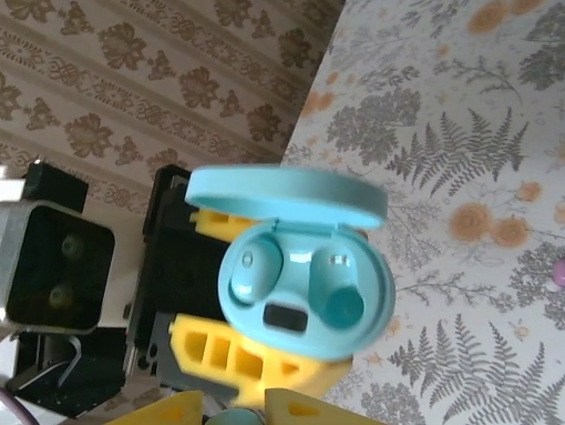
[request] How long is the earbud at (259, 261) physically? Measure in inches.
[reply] About 0.9 in.
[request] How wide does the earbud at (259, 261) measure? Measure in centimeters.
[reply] About 1.5 cm.
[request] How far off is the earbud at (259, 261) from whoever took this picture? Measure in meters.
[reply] About 0.136 m.
